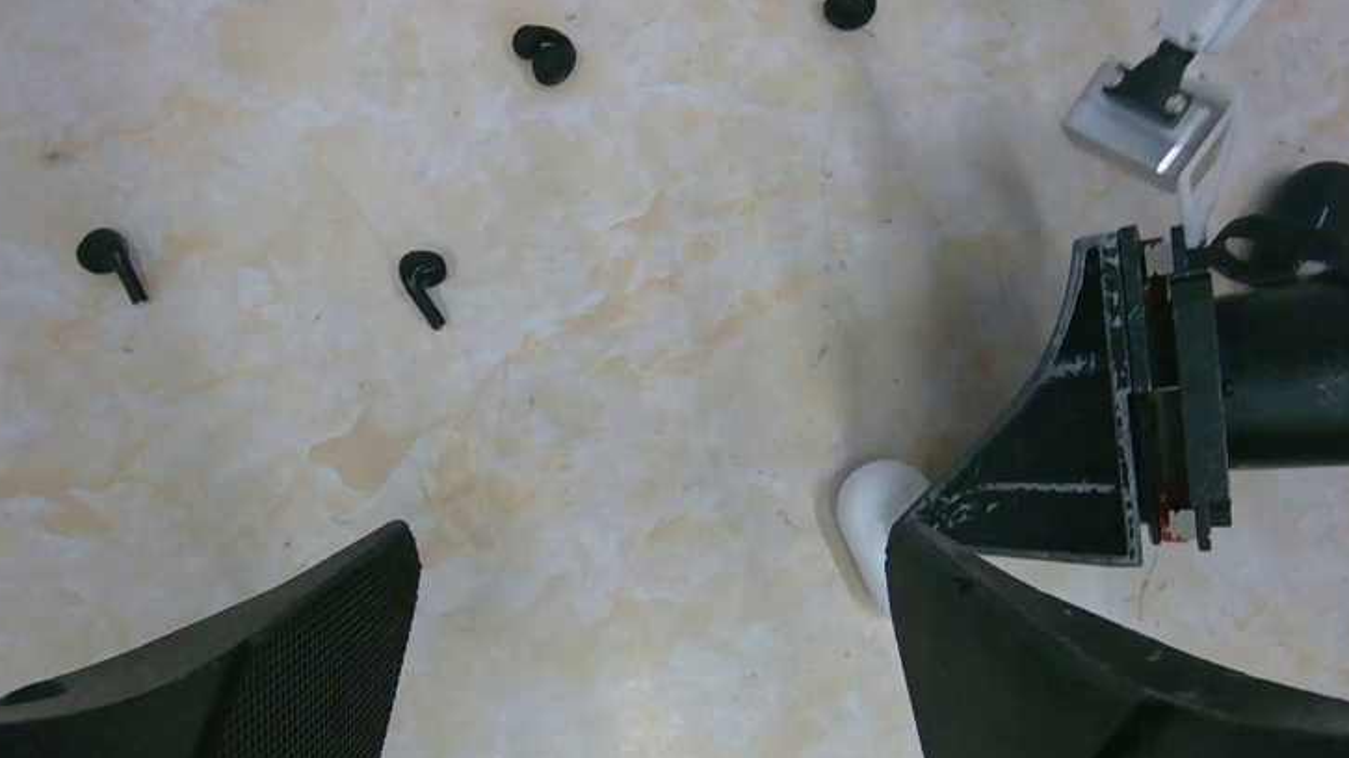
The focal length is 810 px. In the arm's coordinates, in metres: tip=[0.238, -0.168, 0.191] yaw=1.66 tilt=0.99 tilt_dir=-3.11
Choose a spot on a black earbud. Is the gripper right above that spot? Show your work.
Black earbud: at (543, 47)
Going straight down, the gripper lands at: (612, 539)
Gap right in the picture ≈ -0.031 m
Gap up in the picture ≈ 0.200 m
Picture right, in the arm's axes = (cos(yaw), sin(yaw)) = (cos(1.66), sin(1.66)) = (-0.089, 0.996)
Picture up, in the arm's axes = (-sin(yaw), cos(yaw)) = (-0.996, -0.089)
Move = gap right × picture right + gap up × picture up = -0.031 × (-0.089, 0.996) + 0.200 × (-0.996, -0.089) = (-0.196, -0.049) m
Target = tip + move = (0.238, -0.168) + (-0.196, -0.049) = (0.042, -0.217) m
Length of the move = √((-0.196)² + (-0.049)²) = 0.202 m
Lined up (within 0.02 m)? 0.202 ≥ 0.02, so no
